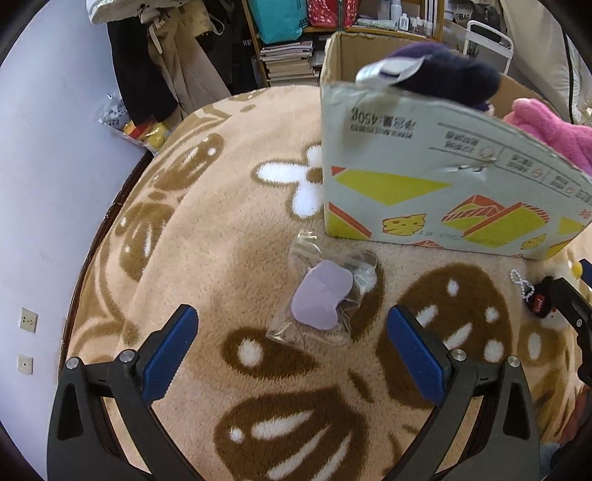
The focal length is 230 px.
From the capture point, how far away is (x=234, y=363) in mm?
132

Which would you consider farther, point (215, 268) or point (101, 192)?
point (101, 192)

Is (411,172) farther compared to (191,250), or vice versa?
(191,250)

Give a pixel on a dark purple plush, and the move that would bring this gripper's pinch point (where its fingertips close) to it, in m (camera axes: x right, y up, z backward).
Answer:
[444,75], offset (0.050, 0.089, 0.083)

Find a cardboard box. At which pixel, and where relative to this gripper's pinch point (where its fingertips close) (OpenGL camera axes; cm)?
(437, 192), offset (7.3, 5.9, 3.4)

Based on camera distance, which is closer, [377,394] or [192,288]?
[377,394]

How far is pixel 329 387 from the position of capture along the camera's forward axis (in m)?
0.120

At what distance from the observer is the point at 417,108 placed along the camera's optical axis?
0.061 m

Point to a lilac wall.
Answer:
[48, 155]

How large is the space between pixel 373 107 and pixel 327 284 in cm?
10.0

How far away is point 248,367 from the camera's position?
130mm

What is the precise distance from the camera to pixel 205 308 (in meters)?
0.152

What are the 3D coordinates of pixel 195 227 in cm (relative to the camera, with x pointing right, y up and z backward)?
(-8.4, 1.2, -18.6)

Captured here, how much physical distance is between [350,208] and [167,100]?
0.874m

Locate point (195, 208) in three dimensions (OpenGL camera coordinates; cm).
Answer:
(-9.0, 3.0, -19.5)

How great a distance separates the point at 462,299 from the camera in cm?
13.0

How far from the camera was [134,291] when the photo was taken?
18.1cm

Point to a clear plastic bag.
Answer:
(320, 300)

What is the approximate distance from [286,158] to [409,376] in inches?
8.13

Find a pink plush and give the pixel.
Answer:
[551,129]

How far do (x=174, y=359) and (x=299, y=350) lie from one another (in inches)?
3.09

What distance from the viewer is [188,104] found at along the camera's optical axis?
72.3 cm
